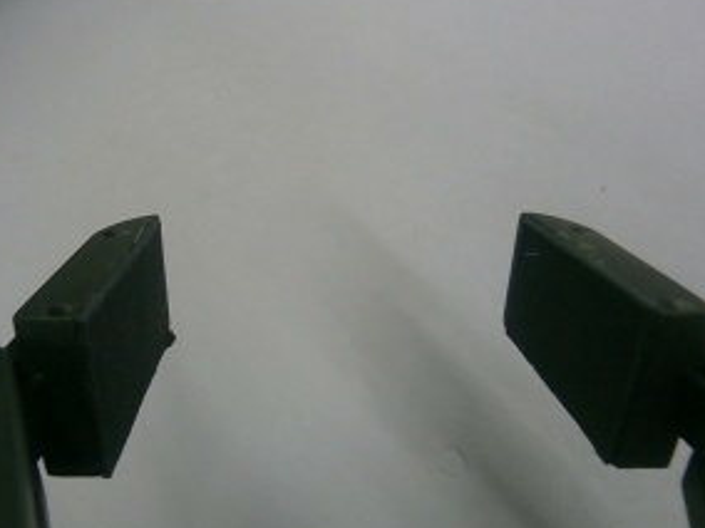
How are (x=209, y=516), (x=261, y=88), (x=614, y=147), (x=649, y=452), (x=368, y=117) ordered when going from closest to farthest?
(x=649, y=452)
(x=209, y=516)
(x=614, y=147)
(x=368, y=117)
(x=261, y=88)

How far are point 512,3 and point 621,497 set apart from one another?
0.174 metres

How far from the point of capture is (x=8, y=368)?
0.065 m

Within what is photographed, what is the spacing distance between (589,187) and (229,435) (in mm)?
128

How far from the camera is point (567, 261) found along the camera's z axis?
93 mm

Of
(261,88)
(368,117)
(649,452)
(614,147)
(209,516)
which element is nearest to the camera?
(649,452)

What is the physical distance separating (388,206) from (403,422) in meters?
0.070

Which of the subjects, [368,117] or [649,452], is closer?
[649,452]

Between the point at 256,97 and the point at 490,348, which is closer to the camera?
the point at 490,348

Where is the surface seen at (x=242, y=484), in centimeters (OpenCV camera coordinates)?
(-3.0, 6.0, 14.3)

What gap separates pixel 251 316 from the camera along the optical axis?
169 mm

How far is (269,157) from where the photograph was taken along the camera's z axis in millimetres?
202

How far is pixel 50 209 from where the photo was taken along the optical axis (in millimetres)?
216

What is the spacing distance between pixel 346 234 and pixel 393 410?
0.059m

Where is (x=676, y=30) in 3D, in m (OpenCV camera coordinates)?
(0.106, -0.077, 0.188)

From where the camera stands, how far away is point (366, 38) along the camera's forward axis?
0.727 feet

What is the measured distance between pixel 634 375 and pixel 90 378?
0.074 m

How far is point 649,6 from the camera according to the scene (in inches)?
7.71

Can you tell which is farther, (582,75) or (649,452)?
(582,75)

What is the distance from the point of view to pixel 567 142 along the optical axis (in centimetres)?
17.5

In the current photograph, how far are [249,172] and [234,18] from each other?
3.87 inches

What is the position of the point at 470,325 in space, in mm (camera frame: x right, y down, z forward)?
(32, 17, 152)

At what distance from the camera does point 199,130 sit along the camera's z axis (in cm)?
21.8
